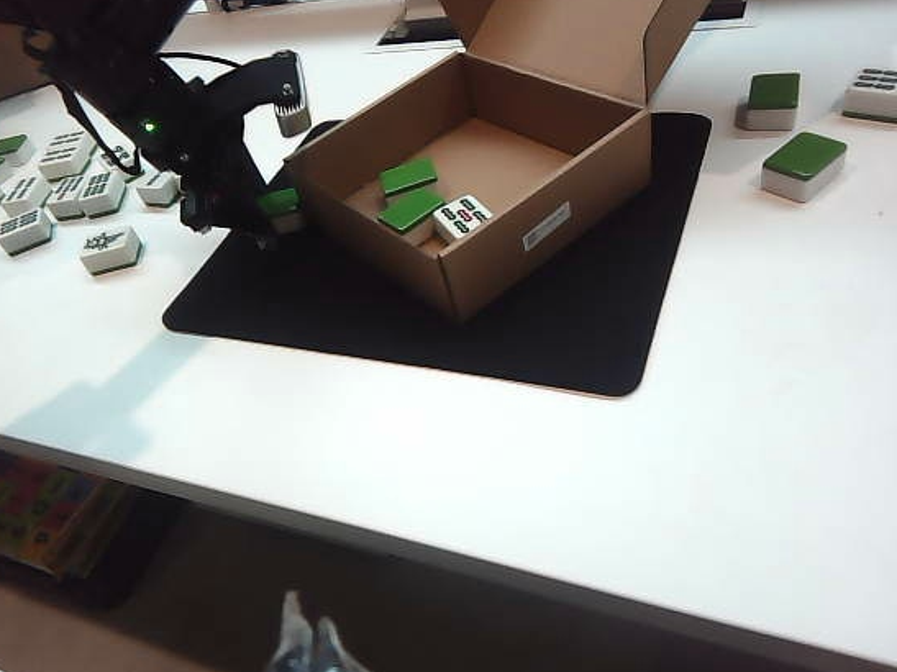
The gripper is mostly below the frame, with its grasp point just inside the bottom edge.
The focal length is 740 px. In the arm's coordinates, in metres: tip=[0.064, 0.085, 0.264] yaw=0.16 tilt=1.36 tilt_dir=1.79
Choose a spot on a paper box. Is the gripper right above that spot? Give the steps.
Paper box: at (556, 204)
Where the gripper would land: below the image
Gap right in the image ≈ 0.067 m
Gap up in the image ≈ 0.376 m
Image right, in the arm's axes = (cos(yaw), sin(yaw)) = (cos(0.16), sin(0.16)) = (0.987, 0.159)
Image up, in the arm's axes = (-sin(yaw), cos(yaw)) = (-0.159, 0.987)
Move = gap right × image right + gap up × image up = 0.067 × (0.987, 0.159) + 0.376 × (-0.159, 0.987) = (0.006, 0.382) m
Target = tip + move = (0.064, 0.085) + (0.006, 0.382) = (0.070, 0.467) m
Distance to move = √(0.006² + 0.382²) = 0.382 m
Lined up (within 0.02 m)? 0.382 ≥ 0.02, so no
